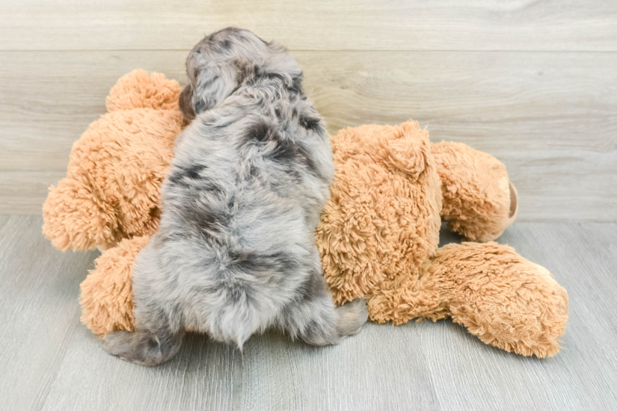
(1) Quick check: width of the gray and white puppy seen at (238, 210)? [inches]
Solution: Something like 4.8 inches.
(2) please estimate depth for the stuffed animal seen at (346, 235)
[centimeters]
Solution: About 53.2 centimeters from the camera.
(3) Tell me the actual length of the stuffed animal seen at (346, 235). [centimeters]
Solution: I'd say 45.0 centimeters.
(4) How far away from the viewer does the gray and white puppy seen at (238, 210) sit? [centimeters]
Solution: About 46.6 centimeters from the camera.
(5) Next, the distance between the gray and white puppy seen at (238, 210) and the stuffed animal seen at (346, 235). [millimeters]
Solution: The distance is about 116 millimeters.
